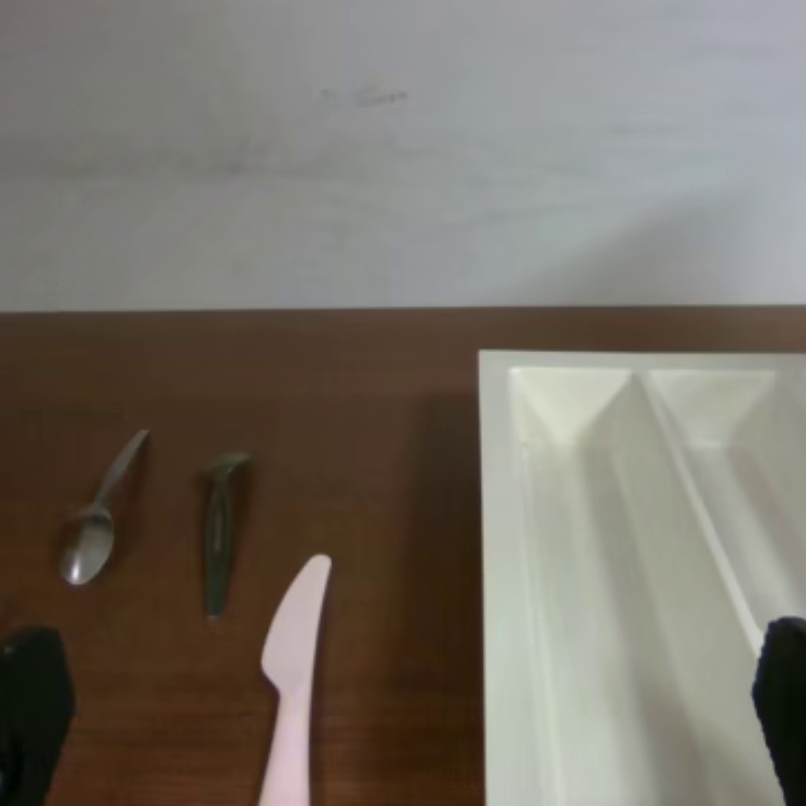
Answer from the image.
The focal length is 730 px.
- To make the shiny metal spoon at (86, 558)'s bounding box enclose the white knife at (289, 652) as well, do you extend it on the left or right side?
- right
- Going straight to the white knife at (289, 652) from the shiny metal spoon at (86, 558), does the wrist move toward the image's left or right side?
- right
